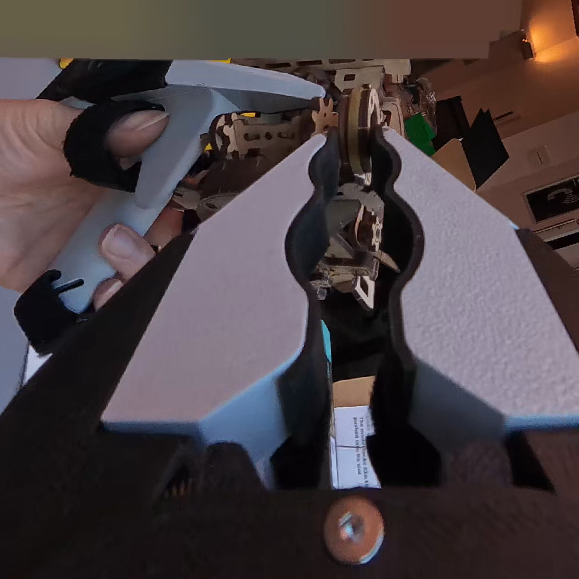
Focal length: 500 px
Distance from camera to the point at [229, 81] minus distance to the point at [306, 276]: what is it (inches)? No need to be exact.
2 in
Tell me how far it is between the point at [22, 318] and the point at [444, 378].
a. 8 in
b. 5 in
a
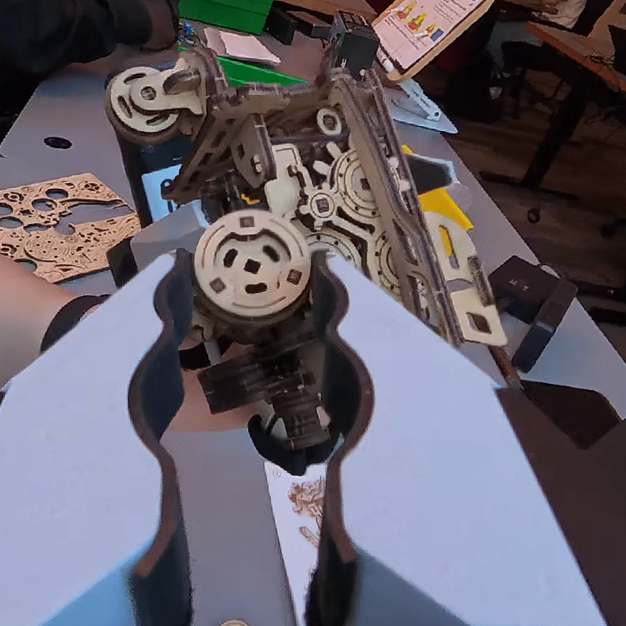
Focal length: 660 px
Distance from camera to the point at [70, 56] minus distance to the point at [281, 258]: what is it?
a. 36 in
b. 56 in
a
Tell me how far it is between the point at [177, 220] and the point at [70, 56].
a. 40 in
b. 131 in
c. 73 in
a
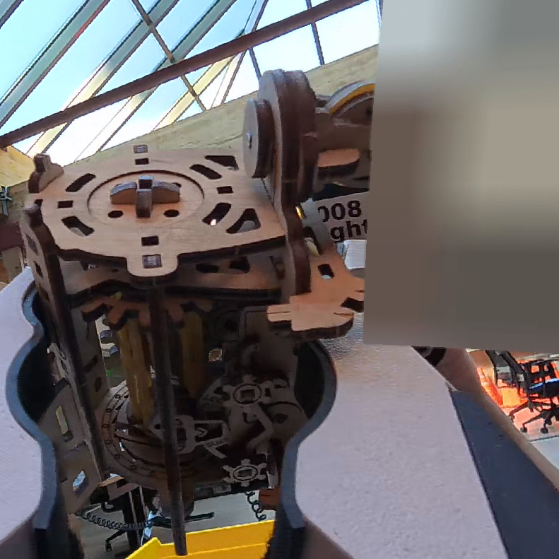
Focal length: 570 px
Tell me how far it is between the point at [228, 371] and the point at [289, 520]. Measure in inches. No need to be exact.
2 in
